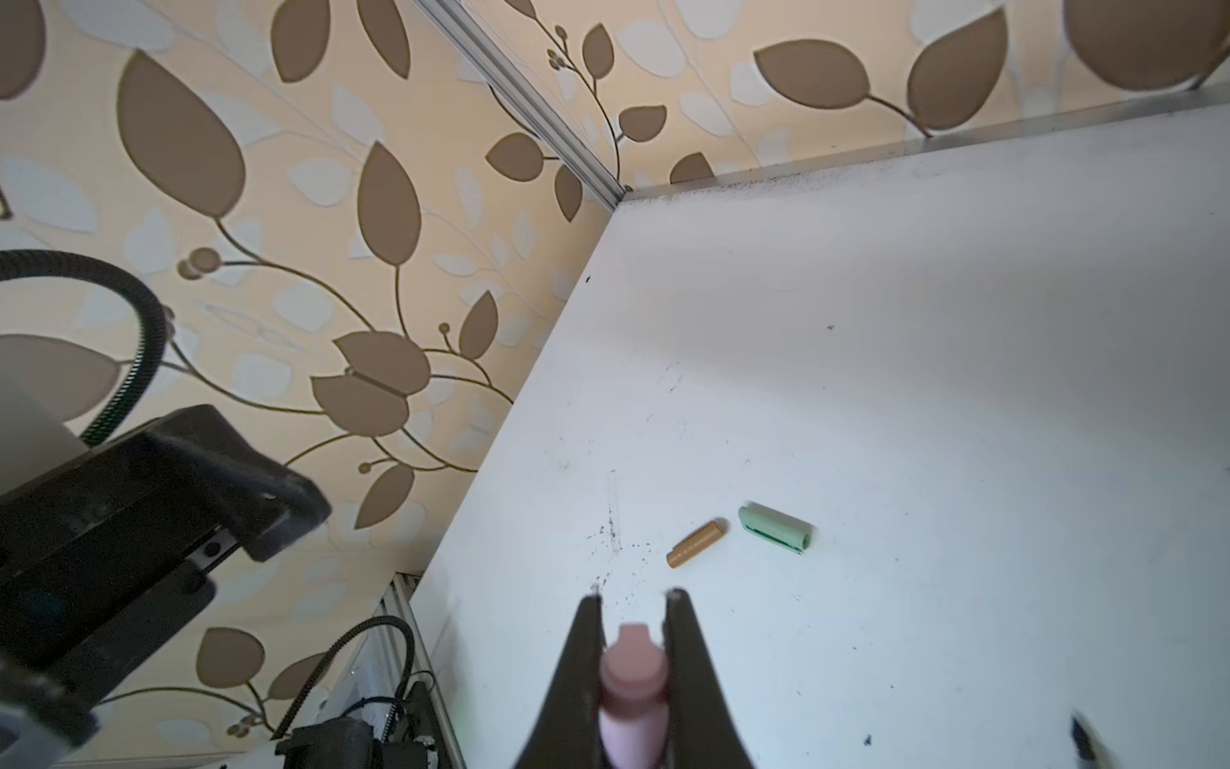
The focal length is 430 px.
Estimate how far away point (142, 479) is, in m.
0.163
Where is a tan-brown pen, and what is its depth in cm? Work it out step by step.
Pixel: (706, 535)
Endpoints: (667, 562), (720, 525)
Size in the image = √((720 − 667)² + (562 − 525)²) = 65 px
Actual size ≈ 5.7 cm
Distance = focal length × actual size ÷ size in the image = 430 × 5.7 ÷ 65 = 37.7 cm
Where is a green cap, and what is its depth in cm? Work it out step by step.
Pixel: (770, 524)
Endpoints: (738, 511), (809, 541)
Size in the image = √((809 − 738)² + (541 − 511)²) = 77 px
Actual size ≈ 5.7 cm
Distance = focal length × actual size ÷ size in the image = 430 × 5.7 ÷ 77 = 31.8 cm
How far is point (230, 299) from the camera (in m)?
0.533
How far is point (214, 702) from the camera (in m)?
0.604
